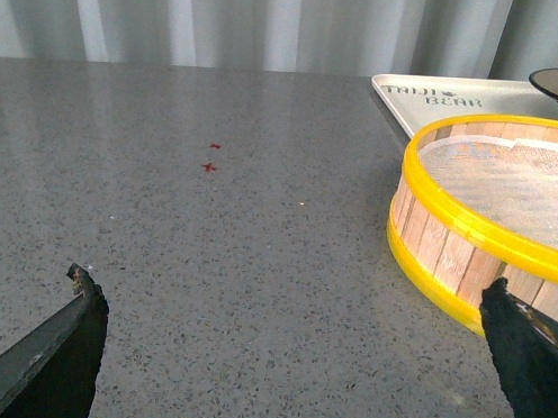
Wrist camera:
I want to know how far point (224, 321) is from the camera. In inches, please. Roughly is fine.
About 10 inches.
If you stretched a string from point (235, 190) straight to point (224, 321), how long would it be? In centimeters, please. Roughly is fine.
About 15 centimeters.
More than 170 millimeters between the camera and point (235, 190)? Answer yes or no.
Yes.
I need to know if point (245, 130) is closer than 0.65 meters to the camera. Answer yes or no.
Yes.
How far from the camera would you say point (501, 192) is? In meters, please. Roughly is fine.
About 0.35 meters.
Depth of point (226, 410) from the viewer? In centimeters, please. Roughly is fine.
About 20 centimeters.
